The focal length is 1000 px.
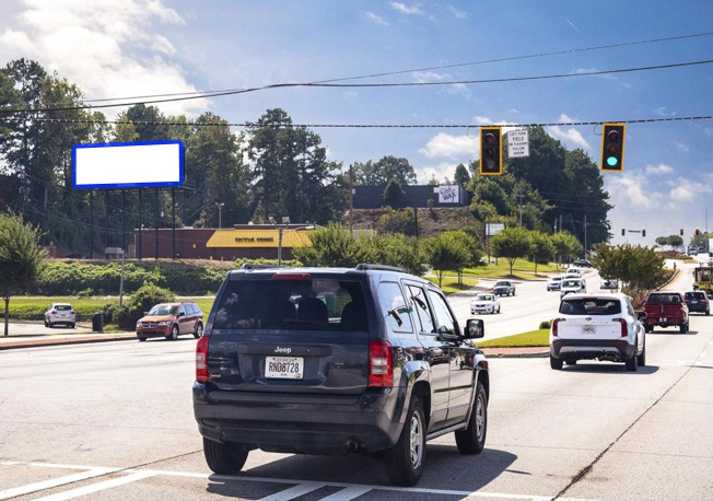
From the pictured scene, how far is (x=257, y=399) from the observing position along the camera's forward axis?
843 centimetres

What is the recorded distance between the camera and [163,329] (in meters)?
44.9

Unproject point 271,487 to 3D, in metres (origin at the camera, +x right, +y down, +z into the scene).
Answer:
(-0.74, 2.06, 8.70)

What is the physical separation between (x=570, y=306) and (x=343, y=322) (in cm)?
1616

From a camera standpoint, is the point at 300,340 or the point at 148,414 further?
the point at 148,414

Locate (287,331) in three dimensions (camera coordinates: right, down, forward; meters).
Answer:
(-0.59, 0.69, 8.52)

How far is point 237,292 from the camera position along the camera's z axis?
882 cm

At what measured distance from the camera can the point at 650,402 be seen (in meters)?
16.8

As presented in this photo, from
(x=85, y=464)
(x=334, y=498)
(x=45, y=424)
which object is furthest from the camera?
(x=45, y=424)

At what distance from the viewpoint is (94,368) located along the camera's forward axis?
24297 mm

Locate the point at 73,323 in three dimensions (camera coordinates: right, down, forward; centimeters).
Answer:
(-1820, 468, 6444)

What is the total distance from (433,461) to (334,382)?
103 inches

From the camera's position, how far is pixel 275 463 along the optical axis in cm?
1017

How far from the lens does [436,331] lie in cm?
993

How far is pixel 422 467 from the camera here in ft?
30.2

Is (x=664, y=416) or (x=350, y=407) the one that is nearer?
(x=350, y=407)

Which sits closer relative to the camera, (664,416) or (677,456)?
(677,456)

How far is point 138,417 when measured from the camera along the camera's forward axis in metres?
13.8

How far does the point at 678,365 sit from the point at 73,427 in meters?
17.9

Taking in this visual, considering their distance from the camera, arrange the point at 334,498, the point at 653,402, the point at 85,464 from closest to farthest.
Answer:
the point at 334,498
the point at 85,464
the point at 653,402

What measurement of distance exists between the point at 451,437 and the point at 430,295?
2.88m

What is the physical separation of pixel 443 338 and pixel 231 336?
2.38 metres

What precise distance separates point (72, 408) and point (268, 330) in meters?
7.33
